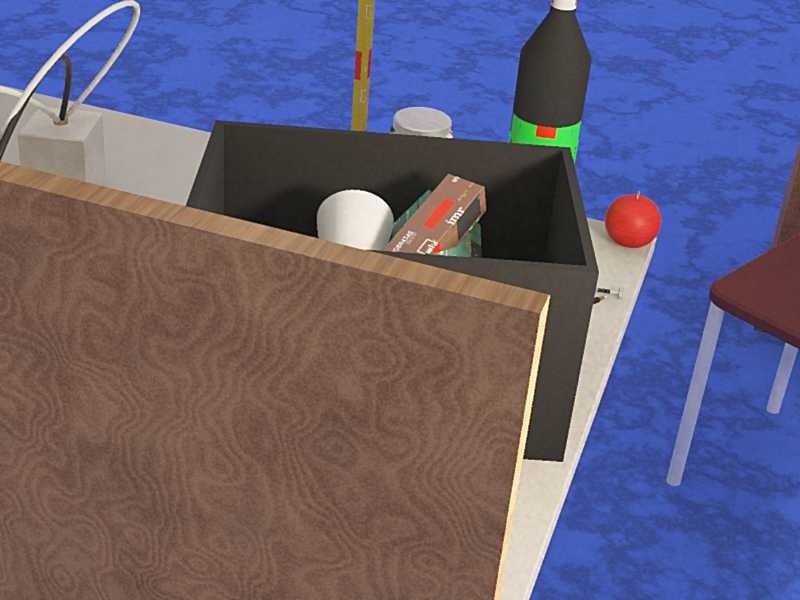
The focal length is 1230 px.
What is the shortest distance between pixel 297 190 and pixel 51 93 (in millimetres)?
2757

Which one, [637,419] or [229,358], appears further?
[637,419]

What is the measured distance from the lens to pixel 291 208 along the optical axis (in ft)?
4.432

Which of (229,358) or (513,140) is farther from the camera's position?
(513,140)

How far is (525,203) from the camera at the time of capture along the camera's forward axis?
1342 millimetres

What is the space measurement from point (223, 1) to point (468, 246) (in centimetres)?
365.8

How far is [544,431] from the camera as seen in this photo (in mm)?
1194

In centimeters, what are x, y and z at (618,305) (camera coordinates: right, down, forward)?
(26.2, 0.7, 147.0)

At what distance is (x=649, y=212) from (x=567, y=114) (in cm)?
16.7

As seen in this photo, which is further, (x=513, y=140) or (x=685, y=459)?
(x=685, y=459)

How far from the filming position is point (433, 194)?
1.266 metres

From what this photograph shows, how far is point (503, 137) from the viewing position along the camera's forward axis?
3.835m

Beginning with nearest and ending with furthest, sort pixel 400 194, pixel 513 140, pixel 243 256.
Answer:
1. pixel 243 256
2. pixel 400 194
3. pixel 513 140

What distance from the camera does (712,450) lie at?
258.5cm

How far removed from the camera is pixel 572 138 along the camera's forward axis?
1.536 metres

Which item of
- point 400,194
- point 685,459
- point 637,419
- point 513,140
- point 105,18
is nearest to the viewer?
point 400,194

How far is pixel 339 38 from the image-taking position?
14.608ft

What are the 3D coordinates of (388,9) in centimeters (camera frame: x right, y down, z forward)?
(-4.5, -112.5, 475.5)

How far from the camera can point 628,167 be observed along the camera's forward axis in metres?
3.720

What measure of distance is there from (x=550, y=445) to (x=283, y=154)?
0.420m

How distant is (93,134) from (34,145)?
2.97 inches

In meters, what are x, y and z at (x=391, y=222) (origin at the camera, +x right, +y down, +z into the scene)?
(-0.009, -0.082, 1.293)

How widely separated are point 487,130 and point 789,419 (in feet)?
5.026
